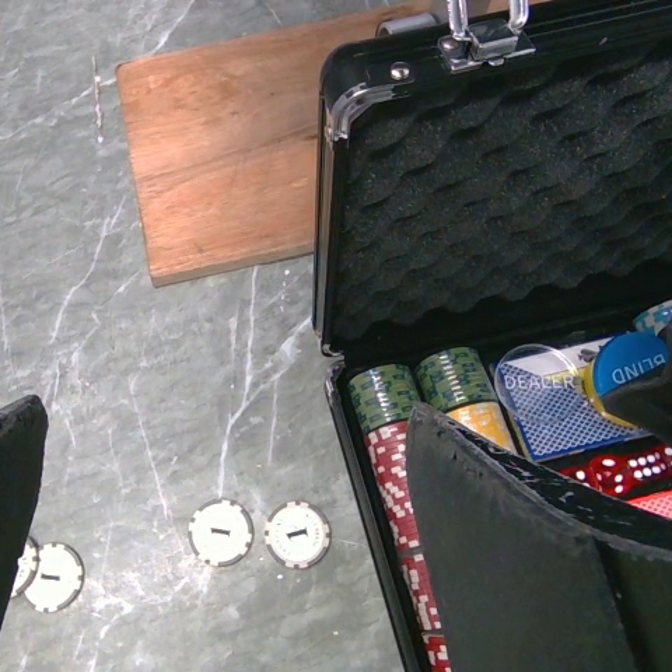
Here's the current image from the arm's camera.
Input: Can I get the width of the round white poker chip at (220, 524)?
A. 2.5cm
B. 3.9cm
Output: B
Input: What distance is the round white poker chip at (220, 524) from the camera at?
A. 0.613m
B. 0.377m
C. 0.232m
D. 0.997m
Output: B
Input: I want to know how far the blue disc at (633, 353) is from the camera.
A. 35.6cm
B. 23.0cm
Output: A
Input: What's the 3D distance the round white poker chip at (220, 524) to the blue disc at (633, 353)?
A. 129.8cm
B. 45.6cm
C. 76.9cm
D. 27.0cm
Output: D
